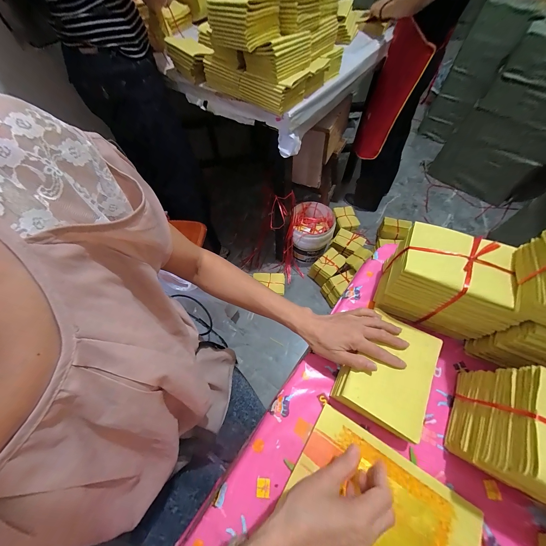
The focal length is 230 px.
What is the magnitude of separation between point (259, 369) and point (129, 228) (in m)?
1.041

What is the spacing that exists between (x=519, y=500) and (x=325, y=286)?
0.956 meters

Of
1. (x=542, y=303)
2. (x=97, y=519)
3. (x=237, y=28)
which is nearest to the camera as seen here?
(x=97, y=519)

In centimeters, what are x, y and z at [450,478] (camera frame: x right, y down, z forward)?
(24.8, 28.7, 32.6)

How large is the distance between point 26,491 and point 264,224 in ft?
4.676

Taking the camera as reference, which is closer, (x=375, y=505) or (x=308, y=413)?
(x=375, y=505)

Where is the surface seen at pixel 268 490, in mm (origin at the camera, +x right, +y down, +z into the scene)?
(-7, 302, 325)

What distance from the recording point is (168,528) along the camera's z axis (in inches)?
16.72

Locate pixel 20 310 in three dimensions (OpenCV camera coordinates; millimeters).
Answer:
(-151, 23, 140)

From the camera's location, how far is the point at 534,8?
1.135m

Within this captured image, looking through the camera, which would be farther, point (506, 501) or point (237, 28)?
point (237, 28)

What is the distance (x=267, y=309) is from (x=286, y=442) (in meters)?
0.200

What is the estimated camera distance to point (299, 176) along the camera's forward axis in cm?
122.5

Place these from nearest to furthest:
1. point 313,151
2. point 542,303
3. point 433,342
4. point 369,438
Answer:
point 542,303, point 369,438, point 433,342, point 313,151

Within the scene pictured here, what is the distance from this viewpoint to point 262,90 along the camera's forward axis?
0.679m

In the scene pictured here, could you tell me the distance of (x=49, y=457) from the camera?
16.5cm

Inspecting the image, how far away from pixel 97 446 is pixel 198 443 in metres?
0.270

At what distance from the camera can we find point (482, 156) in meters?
1.384

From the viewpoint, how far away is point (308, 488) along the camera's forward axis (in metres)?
0.252

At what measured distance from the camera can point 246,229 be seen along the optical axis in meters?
1.502

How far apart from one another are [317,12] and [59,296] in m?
0.942

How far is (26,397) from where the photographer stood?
142mm
